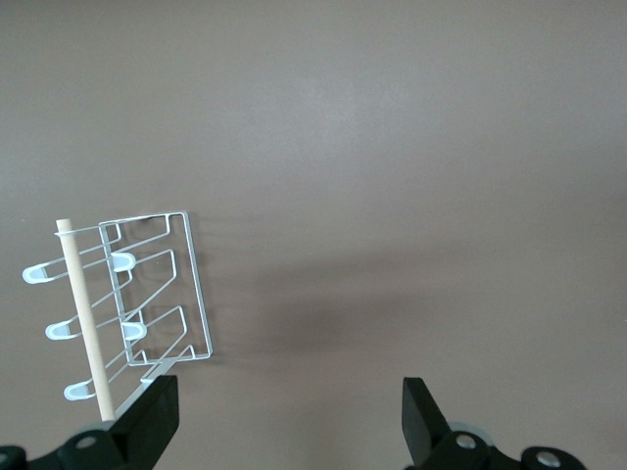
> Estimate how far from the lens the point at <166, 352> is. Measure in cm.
The camera is 58.3 cm from the point at <166, 352>.
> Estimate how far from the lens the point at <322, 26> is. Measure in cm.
The camera is 50.2 cm from the point at <322, 26>.
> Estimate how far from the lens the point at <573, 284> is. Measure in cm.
The camera is 54.3 cm from the point at <573, 284>.
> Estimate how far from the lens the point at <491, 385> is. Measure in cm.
The camera is 57.4 cm from the point at <491, 385>.
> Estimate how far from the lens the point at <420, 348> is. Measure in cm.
The camera is 56.9 cm from the point at <420, 348>.
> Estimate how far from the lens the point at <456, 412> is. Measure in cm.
The camera is 58.4 cm from the point at <456, 412>.
